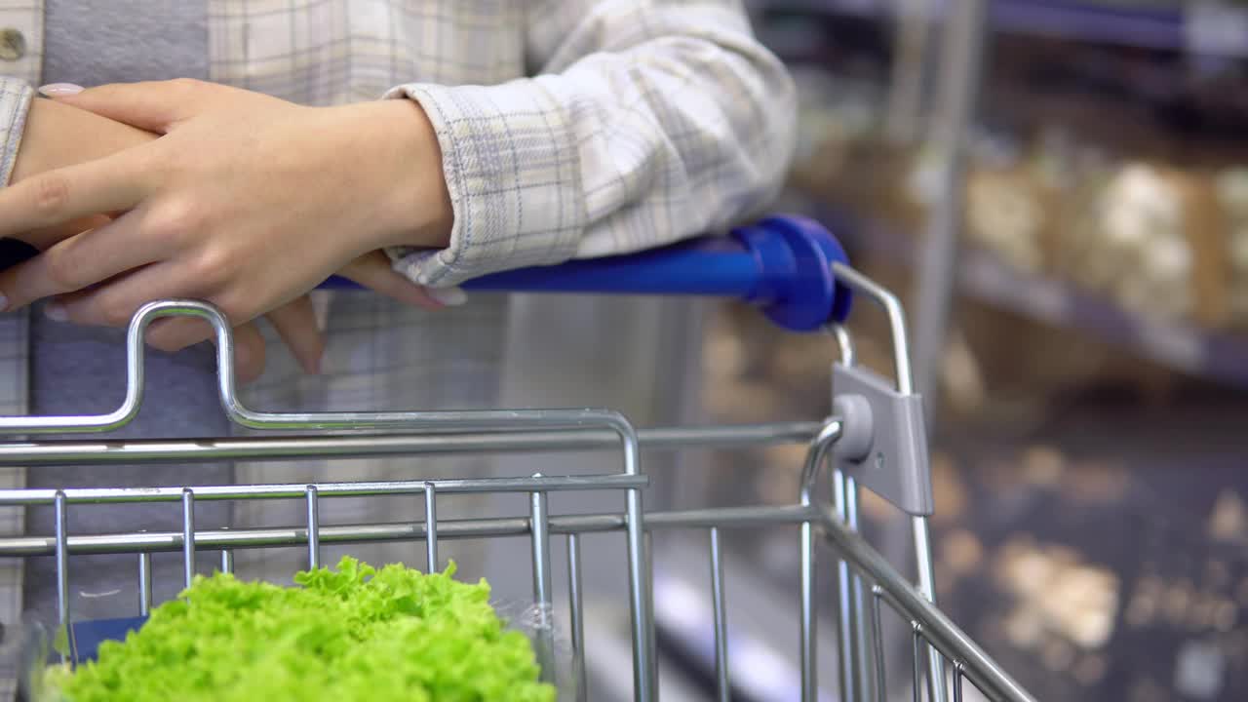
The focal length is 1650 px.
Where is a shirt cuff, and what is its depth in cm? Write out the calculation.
Position in the image: (498, 180)
Endpoints: (493, 270), (508, 83)
Apparent span = √((508 − 493)² + (270 − 83)²) = 188 px
Actual span ≈ 8.5 cm
Depth = focal length × actual span / apparent span = 1650 × 8.5 / 188 = 74.6 cm
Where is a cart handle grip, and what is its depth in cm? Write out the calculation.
Position in the image: (707, 269)
Endpoints: (325, 284), (845, 261)
Apparent span = √((845 − 325)² + (284 − 261)²) = 521 px
Actual span ≈ 25.0 cm
Depth = focal length × actual span / apparent span = 1650 × 25.0 / 521 = 79.2 cm
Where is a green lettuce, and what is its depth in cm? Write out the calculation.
Position in the image: (317, 643)
Endpoints: (52, 670), (523, 636)
Apparent span = √((523 − 52)² + (670 − 636)²) = 472 px
Actual span ≈ 16.8 cm
Depth = focal length × actual span / apparent span = 1650 × 16.8 / 472 = 58.7 cm
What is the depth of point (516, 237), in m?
0.74
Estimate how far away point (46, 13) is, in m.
0.74
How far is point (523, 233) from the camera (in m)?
0.74
